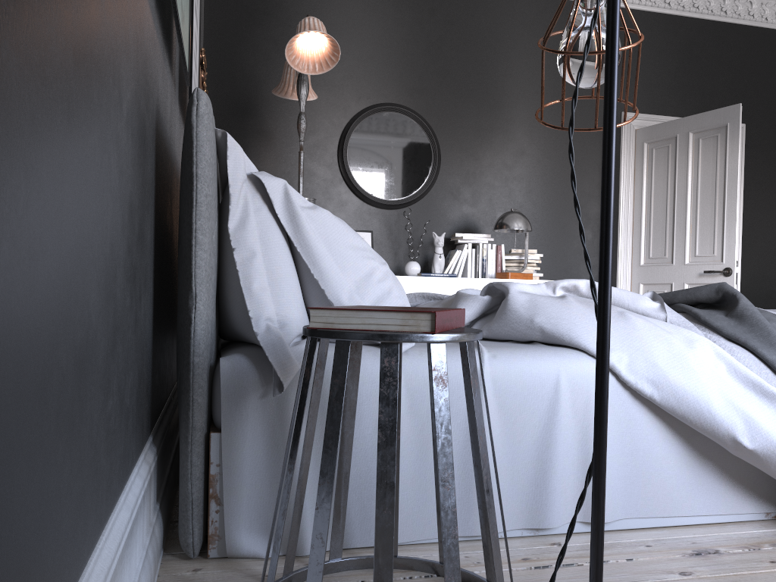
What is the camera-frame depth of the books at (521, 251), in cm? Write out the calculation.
Edges: (509, 252), (537, 252)
True span parallel to the image plane ≈ 25.2 cm
Span in pixels = 537 - 509 = 28 px
Focal length ≈ 670 px
Depth = focal length * true span / span in pixels = 670 * 25.2 / 28 = 603.0 cm
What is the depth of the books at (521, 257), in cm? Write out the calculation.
Edges: (504, 256), (542, 256)
True span parallel to the image plane ≈ 33.2 cm
Span in pixels = 542 - 504 = 38 px
Depth = focal length * true span / span in pixels = 670 * 33.2 / 38 = 585.4 cm
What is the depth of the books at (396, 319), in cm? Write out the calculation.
Edges: (308, 317), (465, 321)
True span parallel to the image plane ≈ 35.6 cm
Span in pixels = sqrt((465 - 308)^2 + (321 - 317)^2) = 157 px
Depth = focal length * true span / span in pixels = 670 * 35.6 / 157 = 151.9 cm
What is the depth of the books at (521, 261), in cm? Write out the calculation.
Edges: (505, 262), (541, 260)
True span parallel to the image plane ≈ 31.4 cm
Span in pixels = sqrt((541 - 505)^2 + (262 - 260)^2) = 36 px
Depth = focal length * true span / span in pixels = 670 * 31.4 / 36 = 584.4 cm
